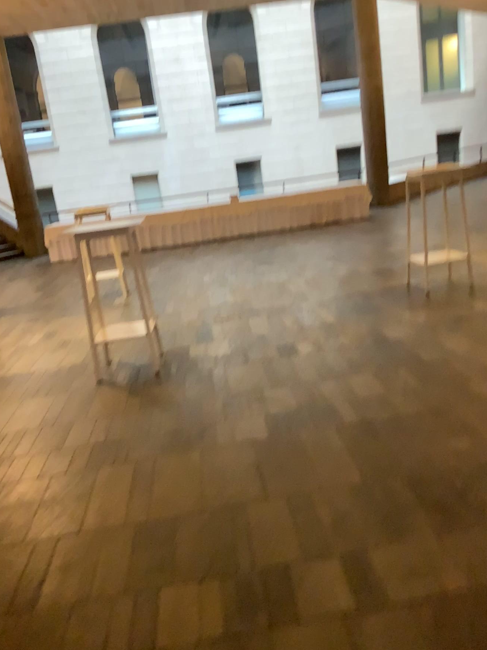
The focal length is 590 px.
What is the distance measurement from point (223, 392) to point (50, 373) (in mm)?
1732

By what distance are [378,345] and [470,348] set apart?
2.20ft

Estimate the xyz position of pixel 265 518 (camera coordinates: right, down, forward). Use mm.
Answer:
(94, 846, 2619)

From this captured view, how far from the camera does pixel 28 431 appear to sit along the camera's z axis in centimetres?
388

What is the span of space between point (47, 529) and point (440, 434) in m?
2.00

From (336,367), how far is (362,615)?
7.71 feet

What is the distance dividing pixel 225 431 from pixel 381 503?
45.7 inches

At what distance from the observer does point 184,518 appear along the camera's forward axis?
270cm

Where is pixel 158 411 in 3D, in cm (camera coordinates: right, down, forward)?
(-56, 57, 393)

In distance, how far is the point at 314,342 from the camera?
191 inches

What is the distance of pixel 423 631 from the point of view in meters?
1.92

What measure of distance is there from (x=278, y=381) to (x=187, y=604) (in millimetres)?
2109

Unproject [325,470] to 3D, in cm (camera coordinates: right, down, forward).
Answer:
(41, 72, 292)

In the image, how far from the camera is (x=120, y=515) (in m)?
2.79

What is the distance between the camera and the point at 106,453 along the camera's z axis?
3424 mm

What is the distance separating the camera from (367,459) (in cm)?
297

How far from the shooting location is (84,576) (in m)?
2.39

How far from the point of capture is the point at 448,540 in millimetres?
2306

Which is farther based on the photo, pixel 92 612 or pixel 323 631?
pixel 92 612
